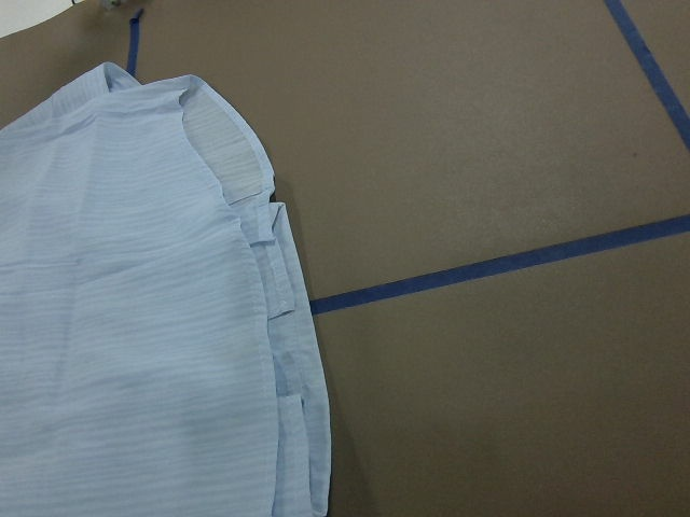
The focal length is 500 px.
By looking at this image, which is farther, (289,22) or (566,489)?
(289,22)

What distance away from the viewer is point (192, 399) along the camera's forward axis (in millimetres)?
302

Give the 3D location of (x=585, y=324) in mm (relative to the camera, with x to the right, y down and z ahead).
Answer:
(129, 37, 269)

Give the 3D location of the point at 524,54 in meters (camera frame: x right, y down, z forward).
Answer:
(0.129, -0.147, 0.361)

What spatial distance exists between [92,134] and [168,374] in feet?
0.821

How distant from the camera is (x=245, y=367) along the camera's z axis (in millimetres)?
304

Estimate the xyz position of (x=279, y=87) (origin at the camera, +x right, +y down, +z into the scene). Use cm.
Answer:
(-5.5, -13.9, 41.1)

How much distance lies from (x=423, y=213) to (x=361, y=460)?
0.155m

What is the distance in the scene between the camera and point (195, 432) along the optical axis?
0.293 m

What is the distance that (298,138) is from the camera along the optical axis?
0.382m

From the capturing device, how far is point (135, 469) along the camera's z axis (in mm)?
293

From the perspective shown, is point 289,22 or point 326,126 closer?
point 326,126

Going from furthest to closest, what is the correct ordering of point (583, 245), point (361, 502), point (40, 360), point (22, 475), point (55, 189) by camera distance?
point (55, 189), point (40, 360), point (22, 475), point (583, 245), point (361, 502)

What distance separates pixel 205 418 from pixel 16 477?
13.0 cm

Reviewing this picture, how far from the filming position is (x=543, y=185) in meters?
0.312

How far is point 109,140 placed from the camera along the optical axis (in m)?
0.434

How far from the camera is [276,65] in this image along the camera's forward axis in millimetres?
423

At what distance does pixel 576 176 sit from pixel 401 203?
0.109 m

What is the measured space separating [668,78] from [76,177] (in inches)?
17.79

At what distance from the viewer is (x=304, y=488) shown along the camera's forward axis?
26.3 cm

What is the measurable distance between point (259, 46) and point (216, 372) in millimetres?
288

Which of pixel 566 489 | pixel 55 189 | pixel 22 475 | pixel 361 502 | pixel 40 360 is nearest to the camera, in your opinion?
pixel 566 489

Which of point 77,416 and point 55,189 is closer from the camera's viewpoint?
point 77,416
